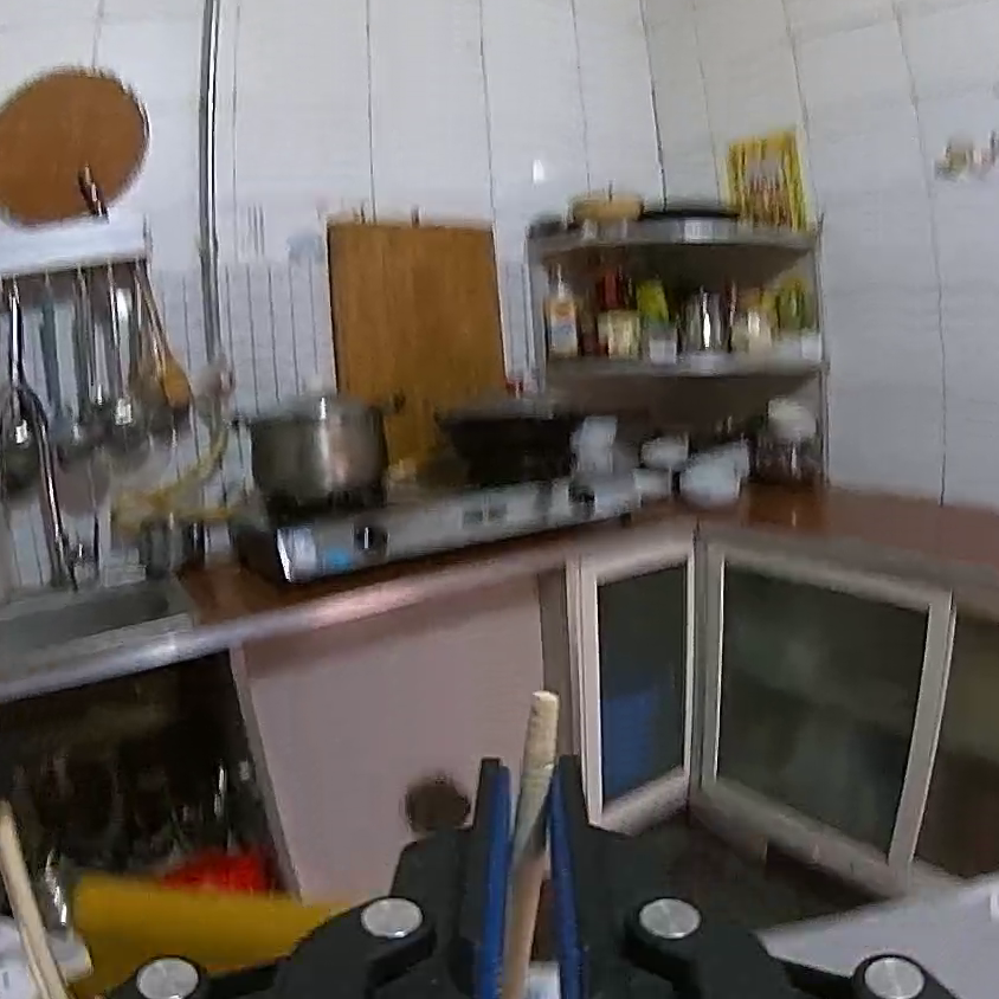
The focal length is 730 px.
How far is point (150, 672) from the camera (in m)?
0.960
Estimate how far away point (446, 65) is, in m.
1.493
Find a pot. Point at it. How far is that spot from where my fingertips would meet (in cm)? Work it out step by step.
Where the fingertips would meet: at (529, 787), depth ≈ 12.9 cm
Pot: at (320, 448), depth ≈ 115.2 cm
Forward = object depth - fingertip depth = 115.2 - 12.9 = 102.3 cm
Right of the fingertips ≈ -33.5 cm
Down from the fingertips ≈ -26.3 cm
Straight-line distance = sqrt(forward^2 + right^2 + down^2) = sqrt(102.3^2 + (-33.5)^2 + (-26.3)^2) = 110.8 cm
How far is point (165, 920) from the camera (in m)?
0.171
